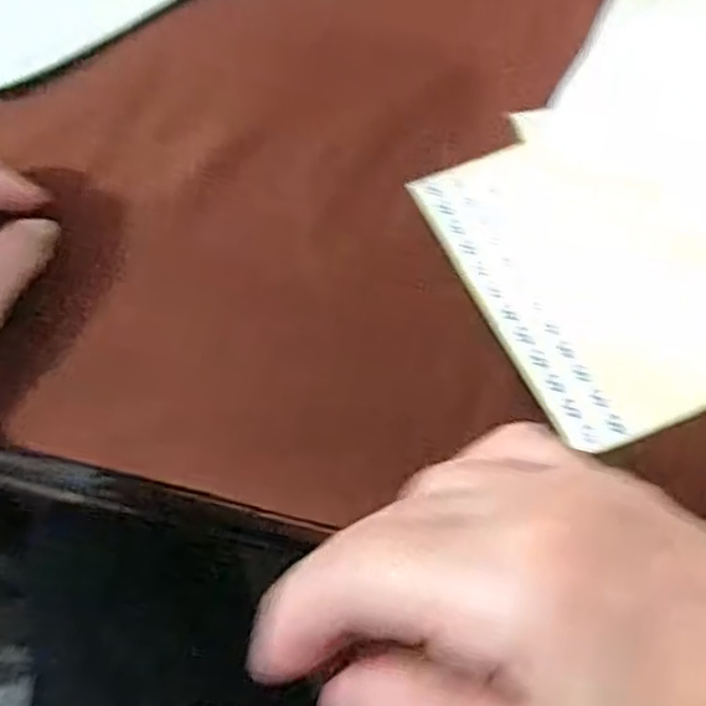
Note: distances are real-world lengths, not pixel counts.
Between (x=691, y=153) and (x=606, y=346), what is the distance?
134 millimetres

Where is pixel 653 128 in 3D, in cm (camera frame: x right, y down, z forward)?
(16.4, -12.3, 39.6)

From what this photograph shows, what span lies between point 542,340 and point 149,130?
238 mm

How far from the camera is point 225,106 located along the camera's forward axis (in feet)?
1.44

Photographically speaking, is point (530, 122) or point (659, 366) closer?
point (659, 366)

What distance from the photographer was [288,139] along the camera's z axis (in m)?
0.43

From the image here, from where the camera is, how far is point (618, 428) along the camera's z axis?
1.026ft

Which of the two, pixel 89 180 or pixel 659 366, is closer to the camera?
pixel 659 366

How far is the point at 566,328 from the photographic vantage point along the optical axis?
1.126ft

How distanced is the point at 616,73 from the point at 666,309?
0.489 ft

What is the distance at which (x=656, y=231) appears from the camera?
370mm

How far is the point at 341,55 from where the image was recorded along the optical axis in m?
0.45

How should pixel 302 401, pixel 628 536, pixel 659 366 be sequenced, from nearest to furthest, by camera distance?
1. pixel 628 536
2. pixel 659 366
3. pixel 302 401

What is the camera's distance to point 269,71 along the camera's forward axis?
1.468 feet

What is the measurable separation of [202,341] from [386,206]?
0.11 m

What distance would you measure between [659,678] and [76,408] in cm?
30.1

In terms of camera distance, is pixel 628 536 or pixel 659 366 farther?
pixel 659 366

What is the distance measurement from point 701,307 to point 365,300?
0.520 feet

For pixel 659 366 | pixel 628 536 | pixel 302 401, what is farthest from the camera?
pixel 302 401

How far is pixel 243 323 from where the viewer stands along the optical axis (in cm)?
37.4

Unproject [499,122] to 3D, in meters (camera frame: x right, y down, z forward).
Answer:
(0.085, -0.132, 0.428)

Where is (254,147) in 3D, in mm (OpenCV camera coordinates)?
(-49, -112, 426)

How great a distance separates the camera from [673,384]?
0.32m
